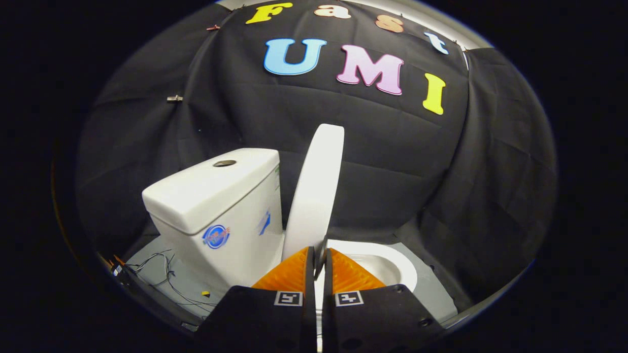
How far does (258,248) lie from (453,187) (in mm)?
1008

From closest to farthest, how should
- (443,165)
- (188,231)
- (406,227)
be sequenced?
(188,231)
(443,165)
(406,227)

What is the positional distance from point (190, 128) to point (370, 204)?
106.5 cm

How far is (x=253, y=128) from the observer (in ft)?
2.249

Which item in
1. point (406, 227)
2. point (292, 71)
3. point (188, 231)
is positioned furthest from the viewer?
point (406, 227)

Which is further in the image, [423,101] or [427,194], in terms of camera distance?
[427,194]

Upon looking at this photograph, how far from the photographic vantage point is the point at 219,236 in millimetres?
157

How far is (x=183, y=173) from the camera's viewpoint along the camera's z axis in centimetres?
19.1

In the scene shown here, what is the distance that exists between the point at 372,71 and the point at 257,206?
0.812 m

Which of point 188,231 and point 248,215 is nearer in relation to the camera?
point 188,231

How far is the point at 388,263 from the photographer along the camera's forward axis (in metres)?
0.379

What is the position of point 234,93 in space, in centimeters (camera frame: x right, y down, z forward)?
(-37.4, -44.4, 61.8)

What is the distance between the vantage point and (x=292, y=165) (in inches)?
29.59

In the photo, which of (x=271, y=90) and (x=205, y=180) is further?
(x=271, y=90)

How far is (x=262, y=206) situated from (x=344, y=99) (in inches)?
24.44

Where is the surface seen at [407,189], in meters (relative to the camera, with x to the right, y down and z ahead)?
(0.512, 0.082, 0.805)

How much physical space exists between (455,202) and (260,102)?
1.170 meters

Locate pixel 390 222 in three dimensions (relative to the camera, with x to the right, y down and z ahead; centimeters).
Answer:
(45.4, 31.4, 88.6)

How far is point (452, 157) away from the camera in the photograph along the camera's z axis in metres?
0.726

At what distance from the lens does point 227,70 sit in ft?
1.876

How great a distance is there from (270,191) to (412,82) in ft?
2.884

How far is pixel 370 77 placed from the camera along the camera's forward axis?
617mm

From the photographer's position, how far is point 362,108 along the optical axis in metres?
0.664
